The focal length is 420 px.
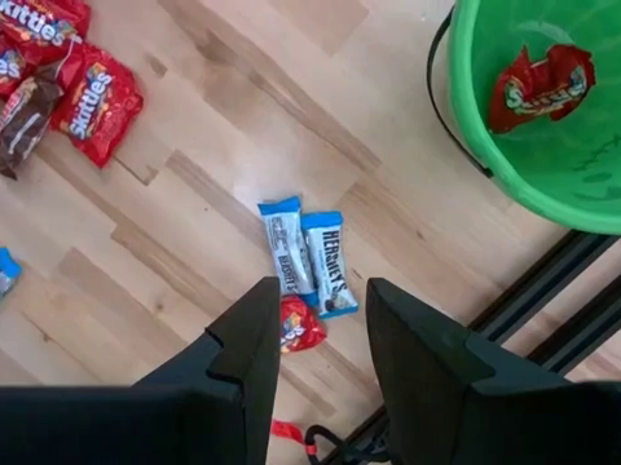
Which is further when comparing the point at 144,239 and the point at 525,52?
the point at 144,239

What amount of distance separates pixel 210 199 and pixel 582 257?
0.295 metres

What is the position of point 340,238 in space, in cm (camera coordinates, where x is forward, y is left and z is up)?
(34.2, -2.4, -0.5)

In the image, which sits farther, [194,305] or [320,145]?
[194,305]

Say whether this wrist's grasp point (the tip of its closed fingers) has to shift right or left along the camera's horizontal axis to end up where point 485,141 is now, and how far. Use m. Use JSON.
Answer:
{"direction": "right", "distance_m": 0.074}

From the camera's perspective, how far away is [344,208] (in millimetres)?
345

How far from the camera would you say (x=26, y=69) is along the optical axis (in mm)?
325

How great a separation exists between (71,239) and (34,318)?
0.295ft

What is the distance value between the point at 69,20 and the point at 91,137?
8.9 cm

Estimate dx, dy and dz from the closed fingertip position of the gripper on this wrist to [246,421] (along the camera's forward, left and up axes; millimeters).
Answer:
(-46, 16, -11)

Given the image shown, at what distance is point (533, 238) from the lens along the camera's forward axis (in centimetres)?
34.0

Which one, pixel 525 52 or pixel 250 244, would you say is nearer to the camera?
pixel 525 52

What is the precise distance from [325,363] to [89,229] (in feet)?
0.785

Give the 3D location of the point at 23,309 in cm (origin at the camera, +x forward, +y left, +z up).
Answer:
(38.1, 26.9, -7.2)

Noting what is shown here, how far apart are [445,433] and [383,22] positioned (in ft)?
1.033

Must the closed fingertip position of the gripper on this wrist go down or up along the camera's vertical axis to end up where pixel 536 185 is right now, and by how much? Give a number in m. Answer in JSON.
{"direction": "up", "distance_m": 0.044}

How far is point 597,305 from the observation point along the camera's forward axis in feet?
1.109

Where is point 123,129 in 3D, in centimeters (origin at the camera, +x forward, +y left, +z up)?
(33.9, 15.4, 8.5)

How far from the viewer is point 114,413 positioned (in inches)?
1.35

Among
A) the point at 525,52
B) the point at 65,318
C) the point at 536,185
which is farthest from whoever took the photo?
the point at 65,318

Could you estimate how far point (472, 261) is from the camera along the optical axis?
13.64 inches

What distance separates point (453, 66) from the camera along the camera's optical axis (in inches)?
7.67

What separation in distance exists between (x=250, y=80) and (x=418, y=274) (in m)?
0.208

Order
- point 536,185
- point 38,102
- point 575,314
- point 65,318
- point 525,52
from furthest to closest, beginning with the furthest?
point 65,318, point 575,314, point 38,102, point 525,52, point 536,185

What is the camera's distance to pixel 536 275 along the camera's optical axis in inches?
13.05

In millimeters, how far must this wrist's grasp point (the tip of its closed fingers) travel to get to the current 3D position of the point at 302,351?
277

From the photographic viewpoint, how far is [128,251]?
364 mm
